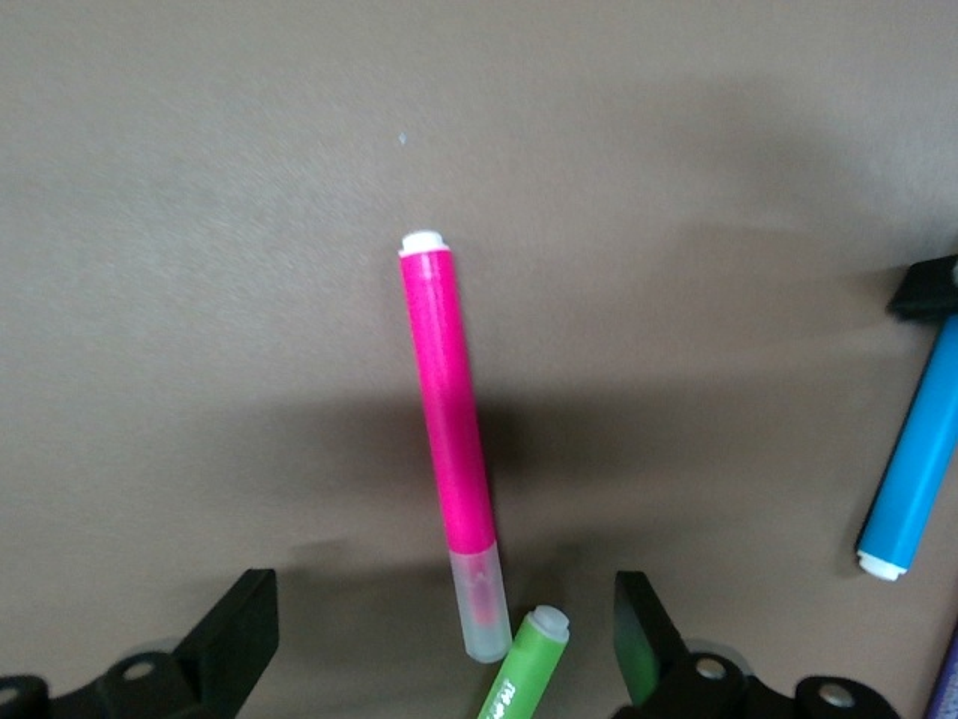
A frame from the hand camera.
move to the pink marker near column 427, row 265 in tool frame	0 cm to the left, then 9 cm up, then 0 cm forward
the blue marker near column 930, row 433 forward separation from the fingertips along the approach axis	3 cm
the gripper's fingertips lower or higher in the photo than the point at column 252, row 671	higher
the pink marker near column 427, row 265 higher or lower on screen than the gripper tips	higher
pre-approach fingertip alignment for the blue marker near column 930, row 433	16 cm to the right, then 4 cm up
